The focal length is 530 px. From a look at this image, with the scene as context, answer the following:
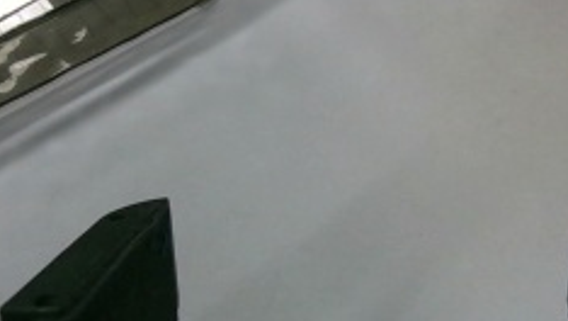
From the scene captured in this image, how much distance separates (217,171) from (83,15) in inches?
3.08

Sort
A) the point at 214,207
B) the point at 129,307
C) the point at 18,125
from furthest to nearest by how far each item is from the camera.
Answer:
1. the point at 18,125
2. the point at 214,207
3. the point at 129,307

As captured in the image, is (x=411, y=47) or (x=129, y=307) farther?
(x=411, y=47)

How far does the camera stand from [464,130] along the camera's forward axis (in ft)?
0.69

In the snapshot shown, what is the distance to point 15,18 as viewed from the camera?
19.6cm

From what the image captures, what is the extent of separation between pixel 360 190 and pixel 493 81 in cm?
7.9

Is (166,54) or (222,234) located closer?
(222,234)

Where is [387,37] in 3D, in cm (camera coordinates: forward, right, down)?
(23.5, 4.7, -5.5)

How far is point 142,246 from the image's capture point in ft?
0.27

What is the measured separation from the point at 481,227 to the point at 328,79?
0.289 feet

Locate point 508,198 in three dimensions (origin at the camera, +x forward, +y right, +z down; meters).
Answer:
(0.196, 0.087, 0.015)

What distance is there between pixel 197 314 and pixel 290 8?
14.1cm

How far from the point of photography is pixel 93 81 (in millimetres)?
229

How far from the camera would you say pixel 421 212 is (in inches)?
7.68

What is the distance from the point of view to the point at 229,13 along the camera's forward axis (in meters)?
0.24

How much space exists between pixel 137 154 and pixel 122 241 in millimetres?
135

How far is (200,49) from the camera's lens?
235 mm

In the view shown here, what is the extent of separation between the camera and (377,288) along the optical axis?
18.2cm

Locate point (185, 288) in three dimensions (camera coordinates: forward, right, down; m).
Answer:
(0.186, -0.034, 0.045)

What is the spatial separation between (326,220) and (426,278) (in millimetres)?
42

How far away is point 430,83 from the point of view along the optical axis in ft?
0.73

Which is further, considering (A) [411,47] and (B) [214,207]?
(A) [411,47]

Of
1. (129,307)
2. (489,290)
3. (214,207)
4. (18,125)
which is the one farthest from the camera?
(18,125)
